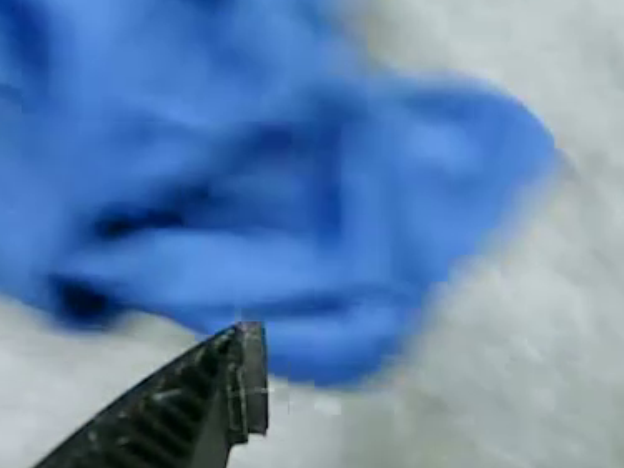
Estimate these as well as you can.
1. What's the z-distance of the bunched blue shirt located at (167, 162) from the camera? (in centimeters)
about 22.3cm
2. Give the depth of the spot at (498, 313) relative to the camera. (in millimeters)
about 225mm
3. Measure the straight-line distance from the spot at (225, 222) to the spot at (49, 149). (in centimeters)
about 5.6cm
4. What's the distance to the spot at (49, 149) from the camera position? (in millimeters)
about 221mm
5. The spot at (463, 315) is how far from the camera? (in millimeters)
about 225mm
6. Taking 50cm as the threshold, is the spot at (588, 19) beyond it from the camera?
no
